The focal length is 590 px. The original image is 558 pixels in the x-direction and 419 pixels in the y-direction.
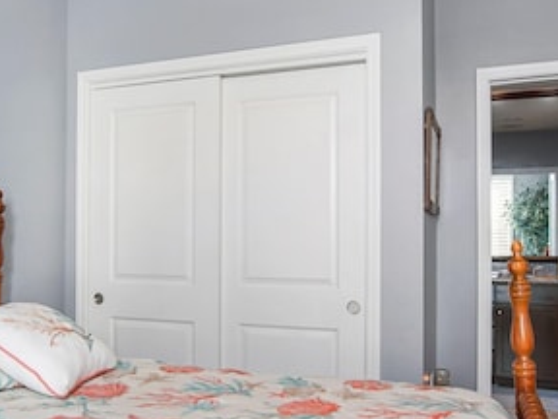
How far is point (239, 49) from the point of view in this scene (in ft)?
9.60

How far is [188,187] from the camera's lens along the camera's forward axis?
3.02 meters

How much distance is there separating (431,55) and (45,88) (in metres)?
1.98

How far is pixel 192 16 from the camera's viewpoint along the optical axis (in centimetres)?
303

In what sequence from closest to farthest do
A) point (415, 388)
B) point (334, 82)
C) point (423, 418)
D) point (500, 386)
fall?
point (423, 418), point (415, 388), point (334, 82), point (500, 386)

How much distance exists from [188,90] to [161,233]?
74 cm

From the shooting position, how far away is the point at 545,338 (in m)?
4.99

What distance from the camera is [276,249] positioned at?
286 cm

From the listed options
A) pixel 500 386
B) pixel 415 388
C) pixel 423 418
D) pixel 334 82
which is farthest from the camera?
pixel 500 386

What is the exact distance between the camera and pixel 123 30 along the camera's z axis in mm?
3163

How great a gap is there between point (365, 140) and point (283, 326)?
3.10 feet

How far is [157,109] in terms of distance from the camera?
3.10m

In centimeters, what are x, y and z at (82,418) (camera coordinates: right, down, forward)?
(-48, 51, 140)

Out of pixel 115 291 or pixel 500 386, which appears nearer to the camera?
pixel 115 291

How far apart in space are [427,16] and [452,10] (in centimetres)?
57

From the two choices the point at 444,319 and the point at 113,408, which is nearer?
the point at 113,408

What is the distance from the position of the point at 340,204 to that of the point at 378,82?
0.56 meters

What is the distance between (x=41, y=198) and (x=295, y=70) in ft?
4.63

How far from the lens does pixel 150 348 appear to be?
300 cm

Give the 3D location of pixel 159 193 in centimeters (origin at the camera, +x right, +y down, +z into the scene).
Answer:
(-62, -8, 306)

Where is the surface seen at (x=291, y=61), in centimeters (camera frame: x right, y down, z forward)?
(5, -68, 285)

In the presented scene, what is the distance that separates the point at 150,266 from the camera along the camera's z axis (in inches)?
120

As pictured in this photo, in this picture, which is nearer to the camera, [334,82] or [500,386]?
[334,82]
